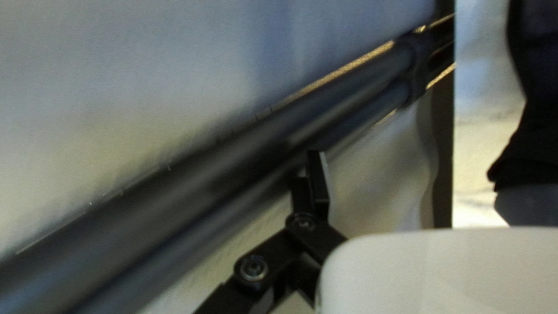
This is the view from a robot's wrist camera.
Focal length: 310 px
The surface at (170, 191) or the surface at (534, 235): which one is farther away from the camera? Farther: the surface at (170, 191)
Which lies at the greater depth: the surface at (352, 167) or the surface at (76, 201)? The surface at (352, 167) is the farther one.
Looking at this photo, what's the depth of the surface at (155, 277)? About 10.6cm from the camera.
